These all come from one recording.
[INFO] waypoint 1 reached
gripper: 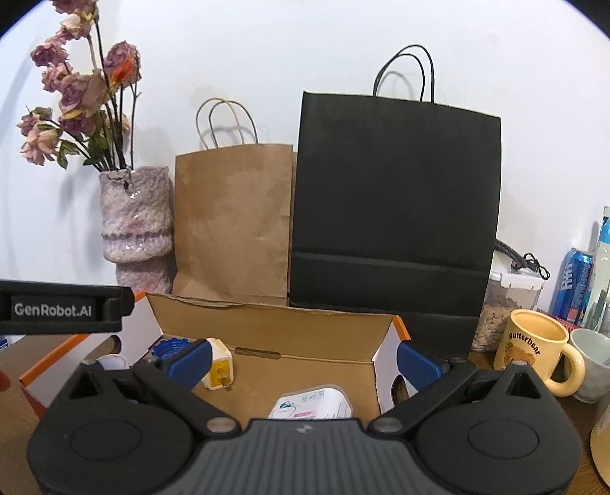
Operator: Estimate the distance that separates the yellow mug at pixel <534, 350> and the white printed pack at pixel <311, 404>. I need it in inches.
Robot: 10.7 inches
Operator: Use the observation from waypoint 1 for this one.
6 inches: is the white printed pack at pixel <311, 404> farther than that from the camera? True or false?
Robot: true
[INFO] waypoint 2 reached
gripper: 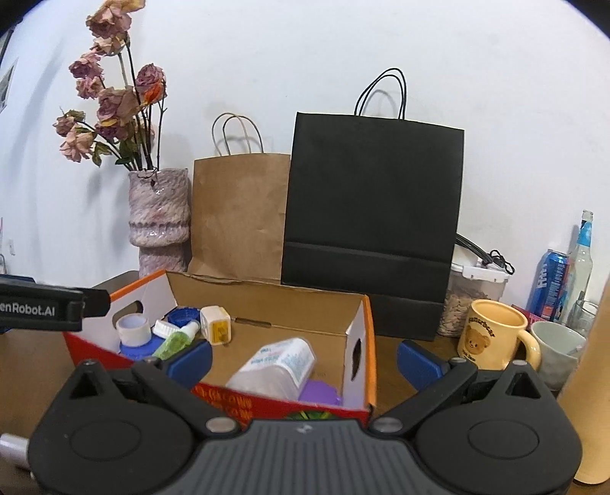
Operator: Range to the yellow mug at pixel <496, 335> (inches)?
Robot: 12.2 inches
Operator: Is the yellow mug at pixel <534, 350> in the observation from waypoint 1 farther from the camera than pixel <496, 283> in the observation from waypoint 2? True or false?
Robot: false
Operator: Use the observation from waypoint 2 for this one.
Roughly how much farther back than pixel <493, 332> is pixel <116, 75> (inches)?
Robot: 7.5 inches
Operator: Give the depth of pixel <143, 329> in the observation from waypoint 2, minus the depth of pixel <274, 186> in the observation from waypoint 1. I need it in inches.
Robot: -2.7 inches
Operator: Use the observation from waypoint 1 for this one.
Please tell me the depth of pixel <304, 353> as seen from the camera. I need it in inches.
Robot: 13.5 inches
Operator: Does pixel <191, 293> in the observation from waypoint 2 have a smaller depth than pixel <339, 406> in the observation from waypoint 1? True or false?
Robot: false
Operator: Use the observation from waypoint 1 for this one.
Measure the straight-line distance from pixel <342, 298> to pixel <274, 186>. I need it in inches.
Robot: 7.0 inches
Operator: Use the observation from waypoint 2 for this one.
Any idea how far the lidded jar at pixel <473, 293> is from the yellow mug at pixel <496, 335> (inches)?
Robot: 3.8 inches
